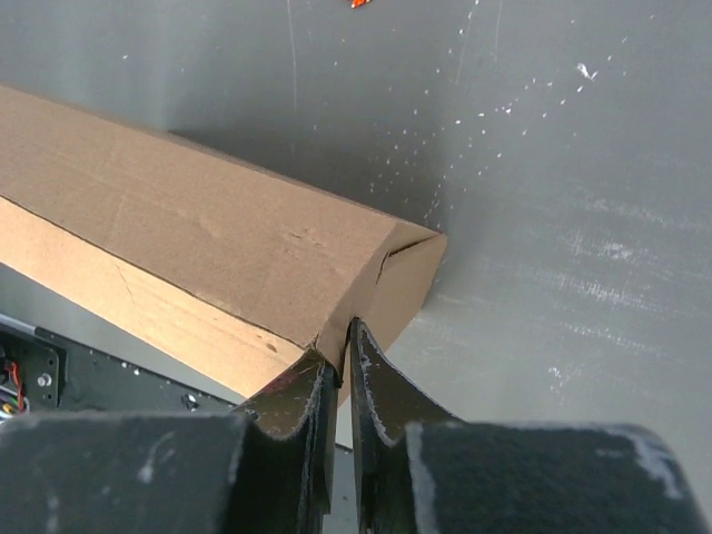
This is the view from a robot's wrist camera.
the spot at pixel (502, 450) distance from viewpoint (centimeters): 3.2
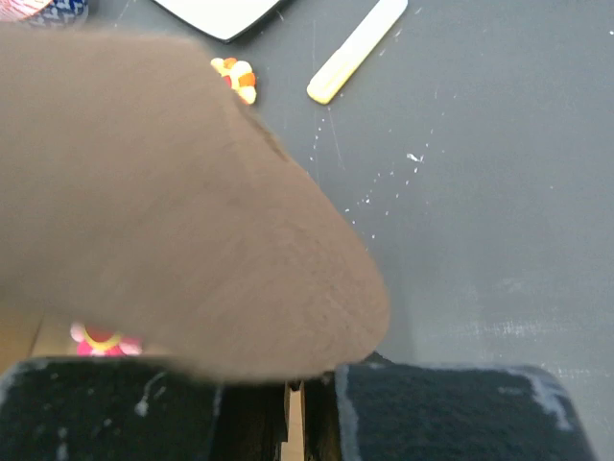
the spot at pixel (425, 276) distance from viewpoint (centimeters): 26.7
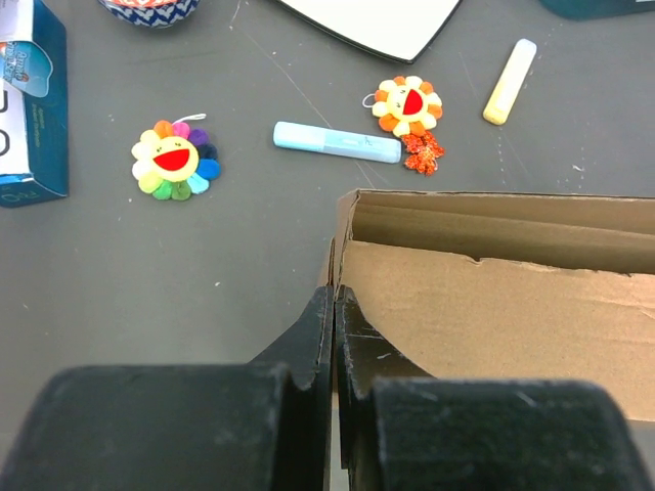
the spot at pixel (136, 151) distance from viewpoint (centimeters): 33.9
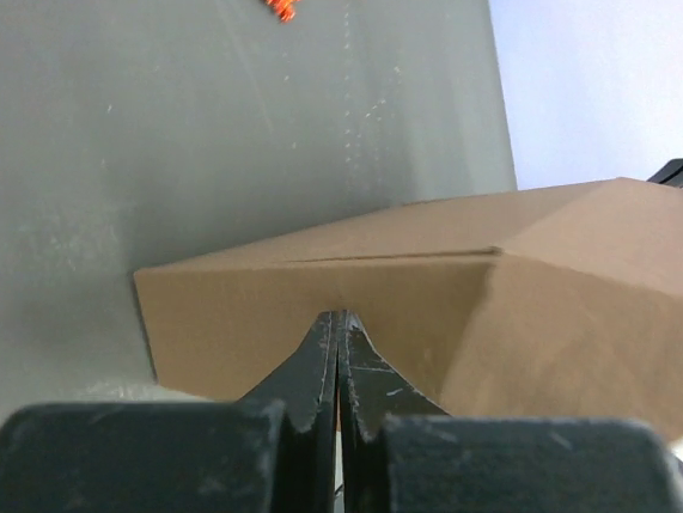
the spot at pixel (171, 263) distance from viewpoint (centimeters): 24.8
